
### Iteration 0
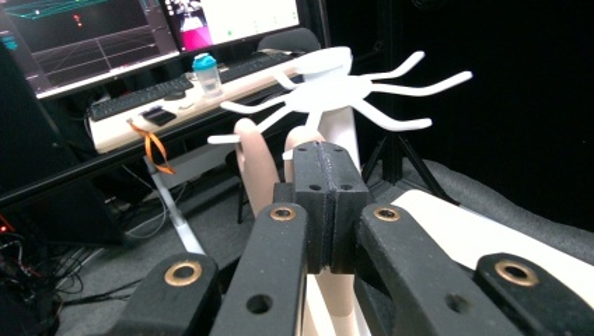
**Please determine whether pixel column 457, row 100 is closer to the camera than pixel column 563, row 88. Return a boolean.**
False

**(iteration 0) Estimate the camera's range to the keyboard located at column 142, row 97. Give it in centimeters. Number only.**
133


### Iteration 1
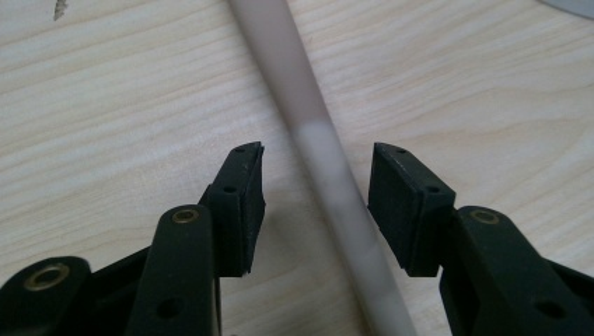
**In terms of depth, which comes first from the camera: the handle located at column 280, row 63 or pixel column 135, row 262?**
pixel column 135, row 262


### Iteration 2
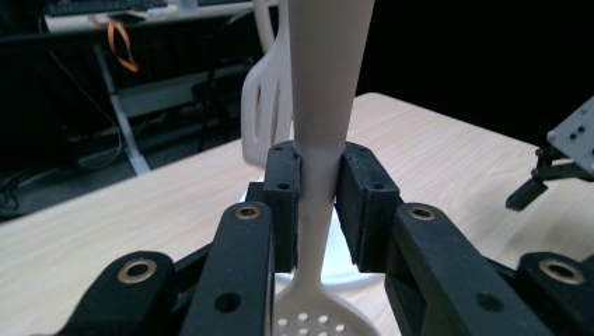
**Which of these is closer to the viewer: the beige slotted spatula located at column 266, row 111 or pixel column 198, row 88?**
beige slotted spatula located at column 266, row 111

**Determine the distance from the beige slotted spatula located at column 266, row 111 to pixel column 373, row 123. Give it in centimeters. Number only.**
39

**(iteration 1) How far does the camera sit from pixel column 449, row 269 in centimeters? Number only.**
7

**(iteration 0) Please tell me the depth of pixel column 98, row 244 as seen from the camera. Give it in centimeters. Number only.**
156

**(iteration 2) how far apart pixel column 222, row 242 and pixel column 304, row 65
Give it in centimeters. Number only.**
5

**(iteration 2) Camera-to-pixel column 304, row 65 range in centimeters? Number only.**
8

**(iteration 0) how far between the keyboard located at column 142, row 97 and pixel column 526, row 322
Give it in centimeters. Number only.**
151

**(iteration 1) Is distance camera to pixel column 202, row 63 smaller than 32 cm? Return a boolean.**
True

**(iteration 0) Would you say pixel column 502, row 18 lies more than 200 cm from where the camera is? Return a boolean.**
False

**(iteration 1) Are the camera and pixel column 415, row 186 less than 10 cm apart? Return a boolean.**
True

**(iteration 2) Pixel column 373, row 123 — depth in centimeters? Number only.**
60

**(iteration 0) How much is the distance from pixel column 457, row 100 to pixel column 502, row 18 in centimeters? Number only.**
36

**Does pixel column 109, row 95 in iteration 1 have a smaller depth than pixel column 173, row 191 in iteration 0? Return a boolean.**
True

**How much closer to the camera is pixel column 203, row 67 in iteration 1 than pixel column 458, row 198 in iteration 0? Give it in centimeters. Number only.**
133

